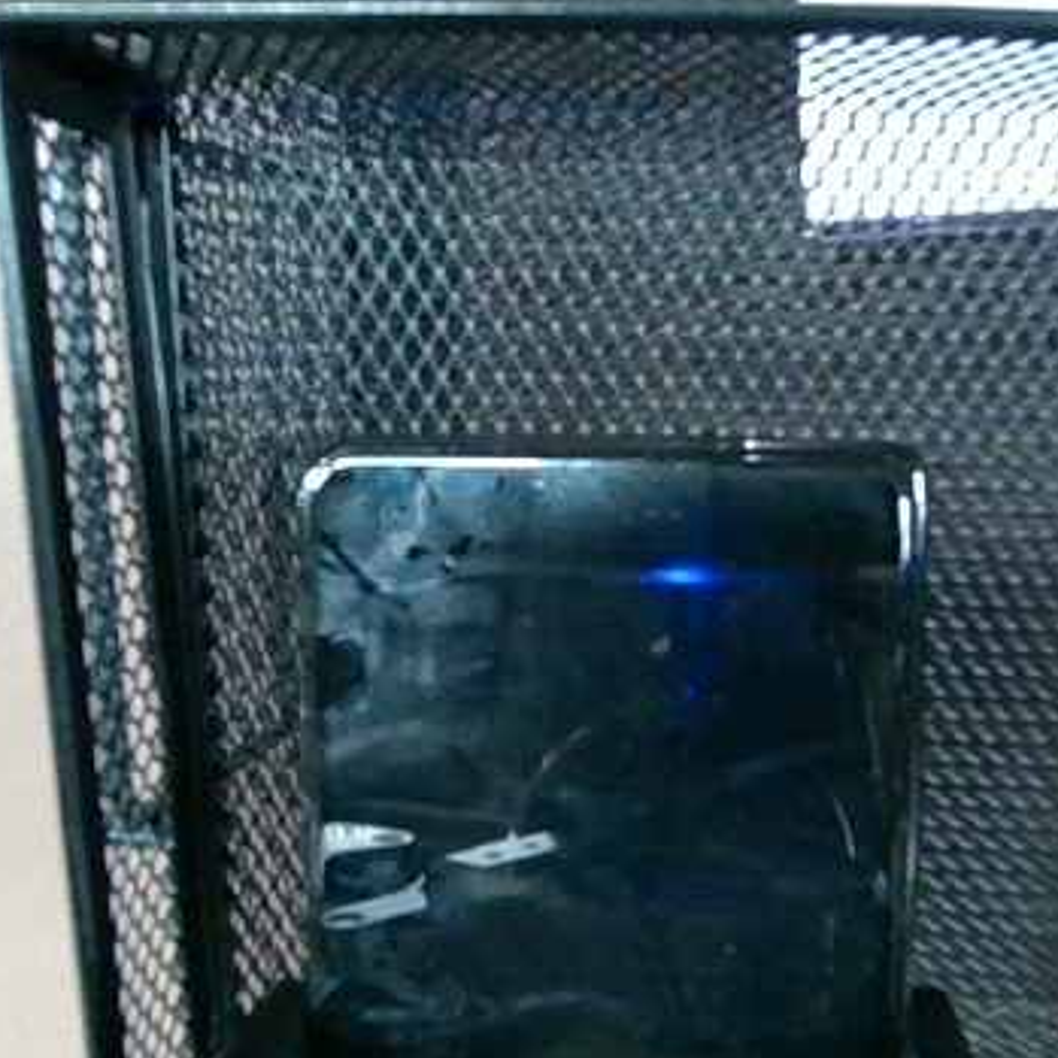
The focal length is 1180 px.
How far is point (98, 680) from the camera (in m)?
0.132
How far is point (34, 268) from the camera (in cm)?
11.6
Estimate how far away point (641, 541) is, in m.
0.131
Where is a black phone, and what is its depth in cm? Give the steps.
Position in the image: (610, 677)
Endpoints: (313, 886), (907, 886)
Size in the image = 907 - 313 = 594 px
True size ≈ 6.9 cm
Distance from the camera = focal length · true size / size in the image = 1180 · 6.9 / 594 = 13.7 cm
